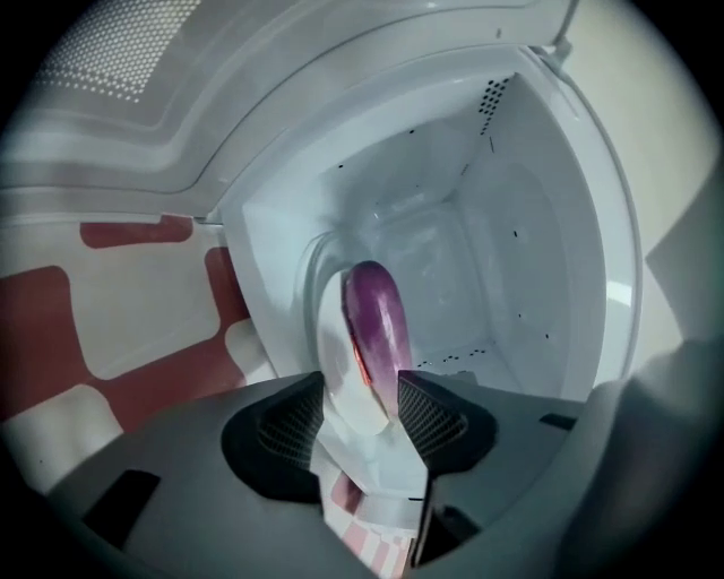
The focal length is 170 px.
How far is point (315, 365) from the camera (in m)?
0.11
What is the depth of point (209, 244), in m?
0.10
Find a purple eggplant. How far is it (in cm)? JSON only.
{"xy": [370, 299], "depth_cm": 11.4}
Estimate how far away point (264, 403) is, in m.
0.06
